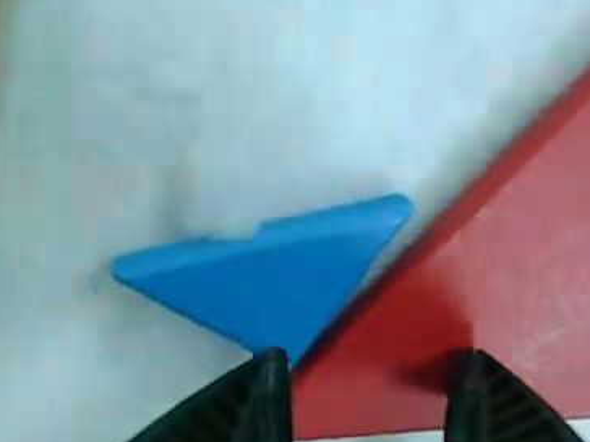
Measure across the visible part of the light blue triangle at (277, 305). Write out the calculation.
Physical span ≈ 2.3 cm
Edges: (259, 226), (289, 358)
Span in pixels = √((289 − 259)² + (358 − 226)²) = 135 px
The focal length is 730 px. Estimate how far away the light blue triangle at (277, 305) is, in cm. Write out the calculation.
Distance = focal length × physical span ÷ span in pixels = 730 × 2.3 ÷ 135 = 12.4 cm
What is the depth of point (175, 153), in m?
0.119
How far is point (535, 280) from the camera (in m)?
0.122
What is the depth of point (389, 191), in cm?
12.2
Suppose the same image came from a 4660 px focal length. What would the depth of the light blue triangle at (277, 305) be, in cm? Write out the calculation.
Distance = focal length × physical span ÷ span in pixels = 4660 × 2.3 ÷ 135 = 79.4 cm
